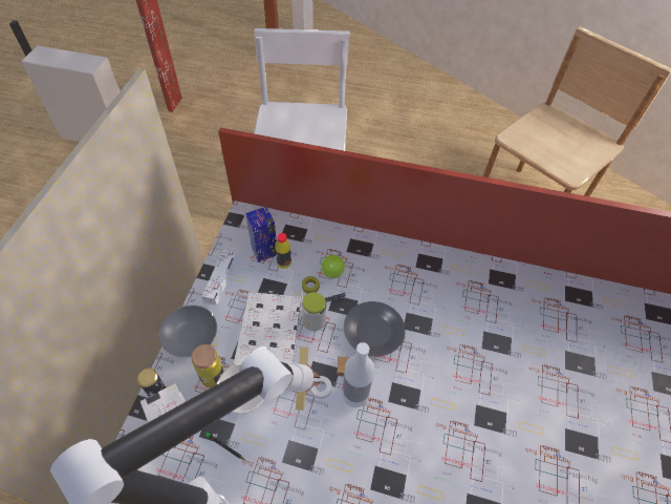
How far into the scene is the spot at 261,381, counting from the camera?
About 0.91 m

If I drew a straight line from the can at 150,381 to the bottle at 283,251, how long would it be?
About 0.56 m

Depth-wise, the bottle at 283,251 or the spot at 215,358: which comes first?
The spot at 215,358

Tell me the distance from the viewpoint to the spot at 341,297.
About 1.65 m

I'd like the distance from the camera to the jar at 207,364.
About 1.35 m

